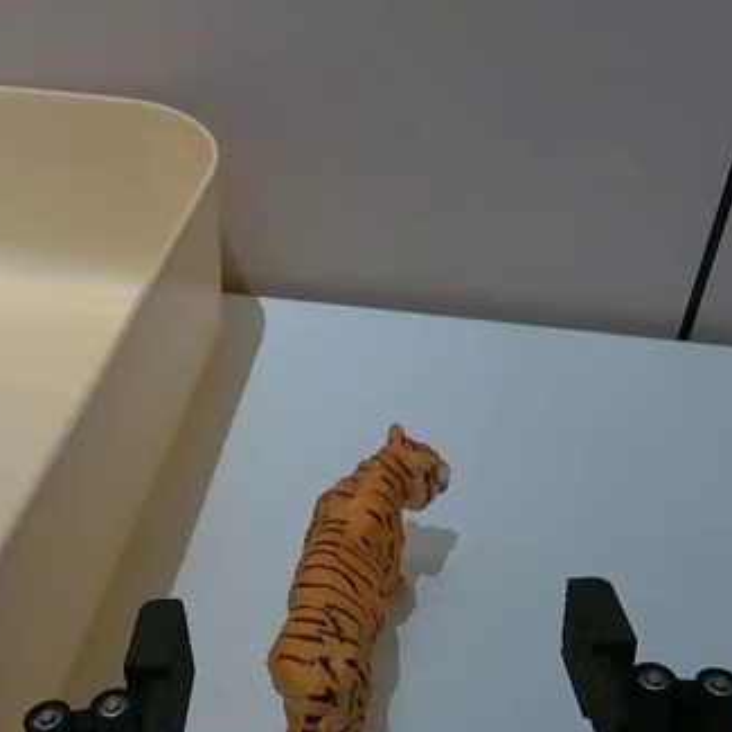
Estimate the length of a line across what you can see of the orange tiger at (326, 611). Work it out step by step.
True span ≈ 2.4 cm
Endpoints: (289, 598), (381, 630)
Span in the image = √((381 - 289)² + (630 - 598)²) = 97 px
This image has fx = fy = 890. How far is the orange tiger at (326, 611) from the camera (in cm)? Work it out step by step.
Depth = focal length · true span / span in the image = 890 · 2.4 / 97 = 22.0 cm
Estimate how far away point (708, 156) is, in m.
0.324
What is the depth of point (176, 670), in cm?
16.3
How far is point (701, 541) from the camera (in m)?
0.297
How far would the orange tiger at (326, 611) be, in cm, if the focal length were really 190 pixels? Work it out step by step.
Depth = focal length · true span / span in the image = 190 · 2.4 / 97 = 4.7 cm
